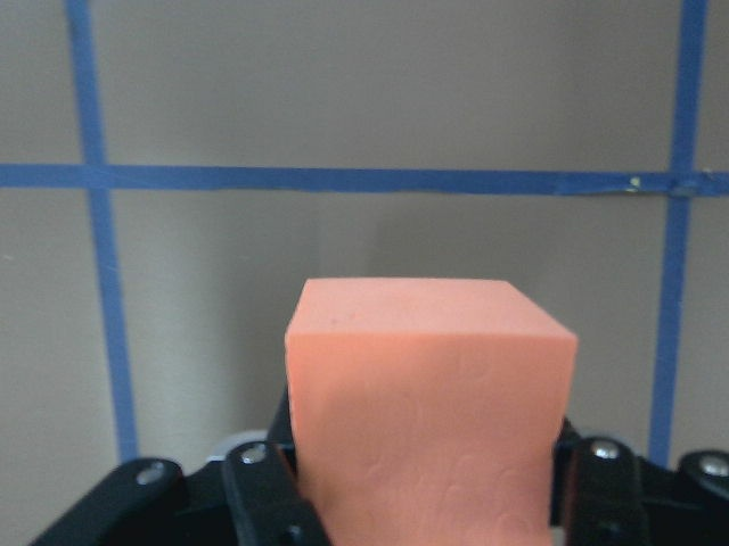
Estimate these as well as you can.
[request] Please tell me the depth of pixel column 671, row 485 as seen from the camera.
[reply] 0.102 m
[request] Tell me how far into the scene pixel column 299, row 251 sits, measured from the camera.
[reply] 0.230 m
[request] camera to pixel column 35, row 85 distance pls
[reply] 0.221 m
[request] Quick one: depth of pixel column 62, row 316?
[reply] 0.236 m
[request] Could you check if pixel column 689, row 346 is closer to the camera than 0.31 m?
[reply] yes
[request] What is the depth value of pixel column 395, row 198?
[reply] 0.225 m
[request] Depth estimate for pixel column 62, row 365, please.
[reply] 0.240 m
